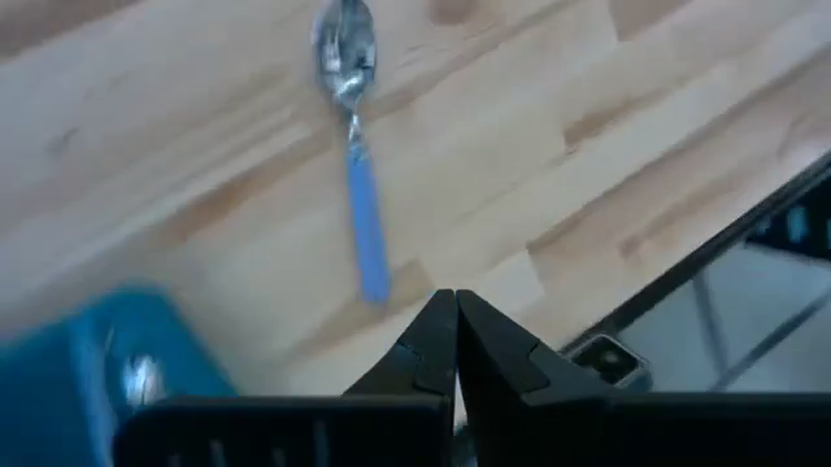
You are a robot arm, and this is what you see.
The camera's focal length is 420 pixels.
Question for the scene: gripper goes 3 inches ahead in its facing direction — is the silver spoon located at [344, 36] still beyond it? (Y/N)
Y
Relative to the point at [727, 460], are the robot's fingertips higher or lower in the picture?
higher
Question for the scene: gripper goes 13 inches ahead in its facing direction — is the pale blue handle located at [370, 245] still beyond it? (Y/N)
N
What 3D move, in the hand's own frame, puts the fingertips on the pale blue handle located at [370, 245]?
3.9 centimeters left / 3.5 centimeters down / 13.7 centimeters forward
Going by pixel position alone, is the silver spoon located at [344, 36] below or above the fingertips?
above
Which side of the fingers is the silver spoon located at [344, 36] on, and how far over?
5.0 centimeters left
